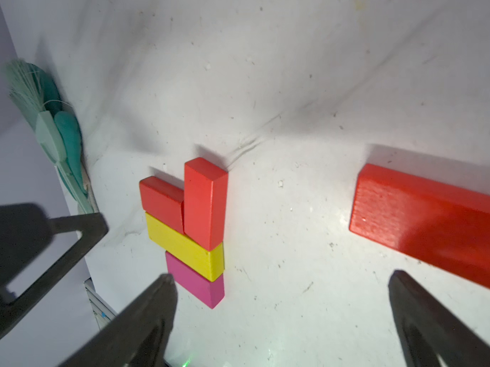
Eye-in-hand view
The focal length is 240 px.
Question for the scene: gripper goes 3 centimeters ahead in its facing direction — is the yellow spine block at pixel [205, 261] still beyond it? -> yes
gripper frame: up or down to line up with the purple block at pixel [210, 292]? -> down
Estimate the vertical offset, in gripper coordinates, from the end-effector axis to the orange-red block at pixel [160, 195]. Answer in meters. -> down 0.036 meters
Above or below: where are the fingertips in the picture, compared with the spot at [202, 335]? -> above
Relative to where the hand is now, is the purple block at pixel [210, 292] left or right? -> left
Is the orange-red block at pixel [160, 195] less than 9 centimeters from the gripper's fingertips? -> no
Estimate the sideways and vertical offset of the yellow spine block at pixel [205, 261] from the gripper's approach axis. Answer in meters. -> left 0.061 meters, down 0.071 meters
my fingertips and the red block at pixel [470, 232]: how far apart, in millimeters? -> 72 millimeters
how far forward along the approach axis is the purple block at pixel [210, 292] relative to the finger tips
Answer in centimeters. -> 6.5 centimeters
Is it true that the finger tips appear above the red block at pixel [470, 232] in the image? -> no
